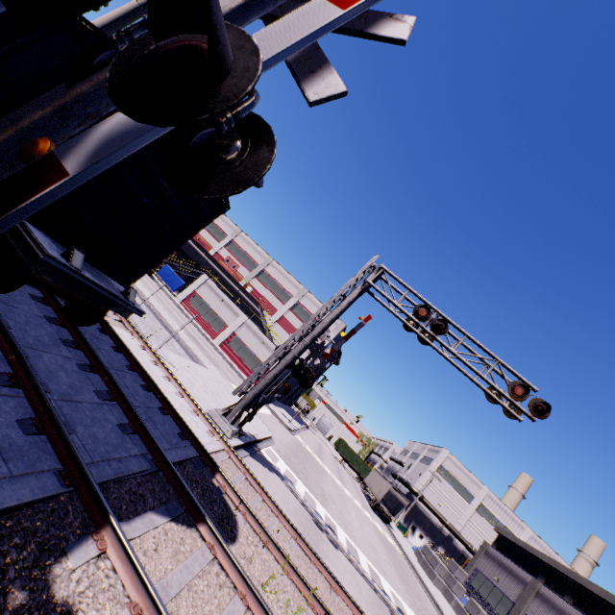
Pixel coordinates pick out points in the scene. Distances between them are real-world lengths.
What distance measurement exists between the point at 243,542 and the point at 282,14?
828cm

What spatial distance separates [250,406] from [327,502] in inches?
402

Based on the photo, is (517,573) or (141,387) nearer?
(141,387)

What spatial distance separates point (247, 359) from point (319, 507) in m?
22.9

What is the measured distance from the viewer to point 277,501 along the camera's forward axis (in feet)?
35.8

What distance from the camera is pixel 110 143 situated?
165cm

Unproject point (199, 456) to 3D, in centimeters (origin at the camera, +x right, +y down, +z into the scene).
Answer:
(-274, 379, 780)

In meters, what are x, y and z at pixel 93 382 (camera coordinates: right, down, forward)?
(-4.34, 1.53, 6.24)

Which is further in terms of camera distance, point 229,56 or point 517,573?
point 517,573

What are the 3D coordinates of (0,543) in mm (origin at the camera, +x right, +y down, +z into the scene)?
(-2886, 2218, 2891)

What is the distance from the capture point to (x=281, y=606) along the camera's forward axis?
5.86m

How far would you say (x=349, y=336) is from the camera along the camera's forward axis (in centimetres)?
1378

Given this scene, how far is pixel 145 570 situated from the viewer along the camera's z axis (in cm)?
387

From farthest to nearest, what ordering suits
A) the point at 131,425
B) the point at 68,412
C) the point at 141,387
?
the point at 141,387 > the point at 131,425 > the point at 68,412

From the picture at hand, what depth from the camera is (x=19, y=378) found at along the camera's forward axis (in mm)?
4461

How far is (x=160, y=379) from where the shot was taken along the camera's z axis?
32.4ft

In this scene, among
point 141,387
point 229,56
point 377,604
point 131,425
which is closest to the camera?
point 229,56

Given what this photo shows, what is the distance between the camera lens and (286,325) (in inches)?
1823

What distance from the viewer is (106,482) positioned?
4.43m

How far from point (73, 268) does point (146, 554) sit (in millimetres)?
4591

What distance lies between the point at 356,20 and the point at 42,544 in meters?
5.47

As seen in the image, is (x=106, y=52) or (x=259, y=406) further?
(x=259, y=406)

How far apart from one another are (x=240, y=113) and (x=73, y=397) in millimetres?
5690
